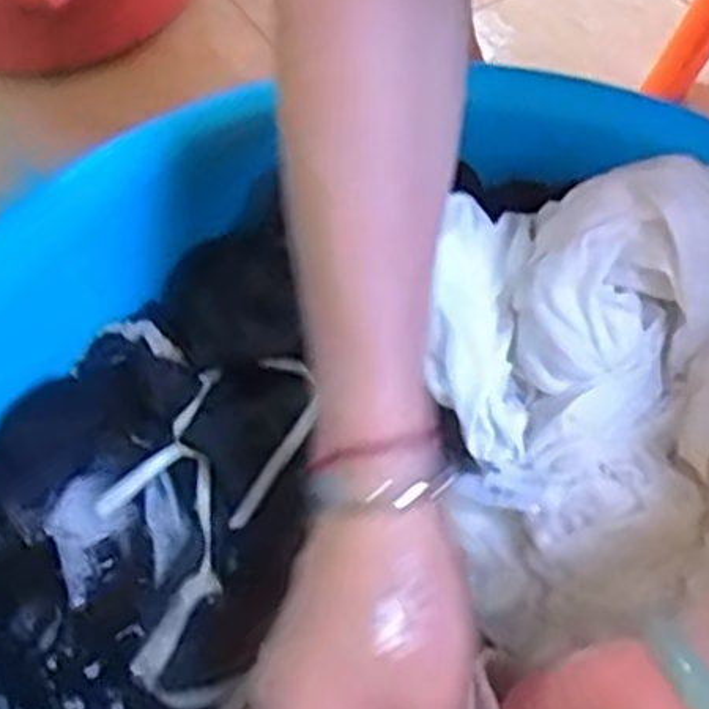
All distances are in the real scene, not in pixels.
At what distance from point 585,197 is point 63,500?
0.260 m

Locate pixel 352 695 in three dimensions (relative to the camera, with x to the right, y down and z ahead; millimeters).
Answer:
(-1, 107, 352)

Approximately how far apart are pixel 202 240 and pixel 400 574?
22.8 centimetres

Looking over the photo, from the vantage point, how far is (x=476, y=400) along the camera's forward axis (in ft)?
1.488

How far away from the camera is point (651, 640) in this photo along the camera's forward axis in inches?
14.94

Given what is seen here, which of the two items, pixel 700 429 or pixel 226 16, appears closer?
pixel 700 429

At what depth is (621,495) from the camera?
0.438m

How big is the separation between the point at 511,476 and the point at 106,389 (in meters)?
0.191

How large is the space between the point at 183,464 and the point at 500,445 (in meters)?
0.138

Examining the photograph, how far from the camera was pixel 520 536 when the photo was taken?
45.1 cm

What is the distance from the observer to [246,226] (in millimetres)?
530

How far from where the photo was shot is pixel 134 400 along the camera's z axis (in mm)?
489

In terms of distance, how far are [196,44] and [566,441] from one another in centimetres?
45.8

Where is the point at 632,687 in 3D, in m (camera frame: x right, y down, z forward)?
(0.093, 0.110, 0.373)

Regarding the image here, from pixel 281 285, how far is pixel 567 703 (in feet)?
0.701

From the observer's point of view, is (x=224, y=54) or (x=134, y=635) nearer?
(x=134, y=635)

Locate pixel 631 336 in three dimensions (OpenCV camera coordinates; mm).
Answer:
(114, -9, 435)

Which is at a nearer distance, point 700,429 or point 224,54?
point 700,429

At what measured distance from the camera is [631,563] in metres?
0.439

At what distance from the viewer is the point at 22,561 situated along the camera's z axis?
0.452 metres

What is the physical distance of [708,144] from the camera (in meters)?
0.518
